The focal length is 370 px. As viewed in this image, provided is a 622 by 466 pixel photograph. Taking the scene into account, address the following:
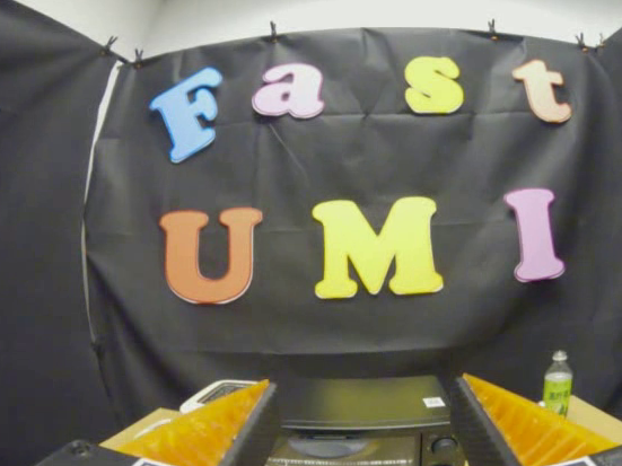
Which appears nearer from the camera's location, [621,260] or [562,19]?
[621,260]

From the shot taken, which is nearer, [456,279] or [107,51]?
[456,279]

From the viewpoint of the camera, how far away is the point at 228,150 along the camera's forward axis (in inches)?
42.99

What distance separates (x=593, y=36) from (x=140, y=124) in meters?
1.925

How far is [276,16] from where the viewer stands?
51.75 inches

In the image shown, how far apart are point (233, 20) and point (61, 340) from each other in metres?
1.523

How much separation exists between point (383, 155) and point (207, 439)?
1.010 m

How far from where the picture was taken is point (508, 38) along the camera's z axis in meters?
1.101

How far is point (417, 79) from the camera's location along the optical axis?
3.549 feet

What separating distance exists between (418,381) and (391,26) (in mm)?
1381

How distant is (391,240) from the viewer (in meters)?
0.951

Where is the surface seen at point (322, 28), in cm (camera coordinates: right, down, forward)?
(0.9, -91.8, 124.3)

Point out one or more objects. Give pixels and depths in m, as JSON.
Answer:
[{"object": "black toaster oven", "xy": [360, 443], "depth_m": 0.393}, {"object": "small green-labelled bottle", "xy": [558, 384], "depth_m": 0.539}]

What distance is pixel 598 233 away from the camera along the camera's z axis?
0.852 m

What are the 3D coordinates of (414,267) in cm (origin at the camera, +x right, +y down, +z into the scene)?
(26.5, 10.3, 91.8)

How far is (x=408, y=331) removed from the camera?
0.868m

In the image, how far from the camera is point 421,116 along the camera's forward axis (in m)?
1.040
